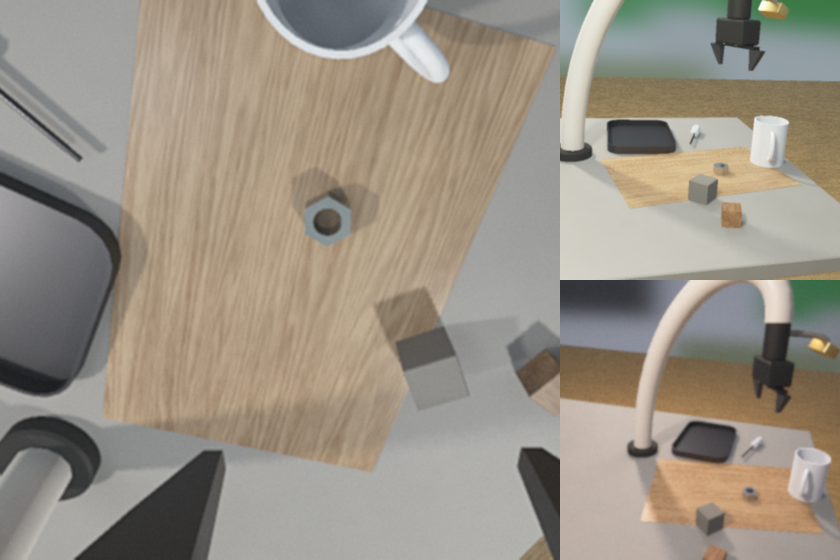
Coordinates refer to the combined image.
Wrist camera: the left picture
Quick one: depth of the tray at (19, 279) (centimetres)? Roughly 39.6cm from the viewpoint.
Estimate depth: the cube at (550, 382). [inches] It's 14.5in away.
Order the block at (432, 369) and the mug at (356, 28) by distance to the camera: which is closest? I'd say the mug.
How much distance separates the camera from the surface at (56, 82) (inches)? The camera is 13.1in from the surface at (56, 82).
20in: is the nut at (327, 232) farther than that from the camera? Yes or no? no
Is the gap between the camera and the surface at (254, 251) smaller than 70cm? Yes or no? yes
